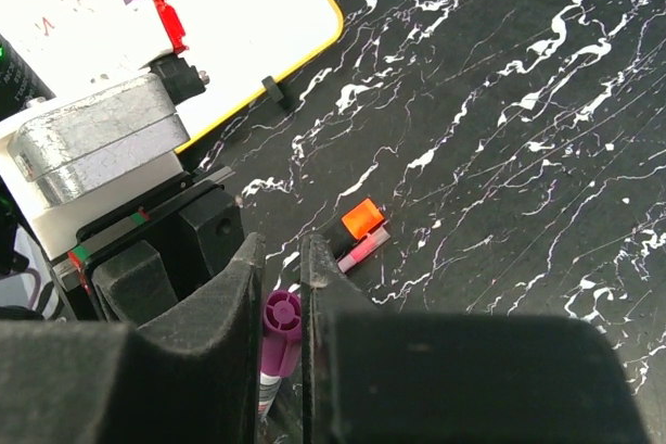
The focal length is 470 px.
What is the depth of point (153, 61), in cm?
15.1
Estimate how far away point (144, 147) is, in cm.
13.3
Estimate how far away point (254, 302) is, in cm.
8.9
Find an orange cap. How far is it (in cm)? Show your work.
Pixel: (362, 218)
Opposite edges: (348, 230), (377, 207)
Span in pixels = √((377 − 348)² + (230 − 207)²) = 37 px
True span ≈ 3.4 cm
Distance = focal length × true span ÷ span in pixels = 470 × 3.4 ÷ 37 = 43.2 cm
